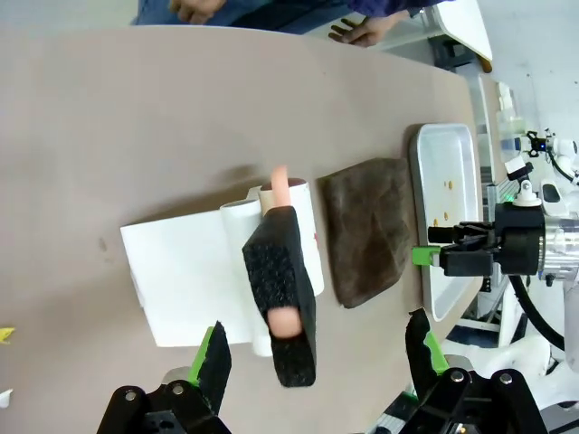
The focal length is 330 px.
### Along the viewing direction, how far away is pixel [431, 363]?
approximately 94 millimetres

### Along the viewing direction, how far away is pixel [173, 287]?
approximately 231 millimetres

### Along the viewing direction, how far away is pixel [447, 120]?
approximately 629 millimetres

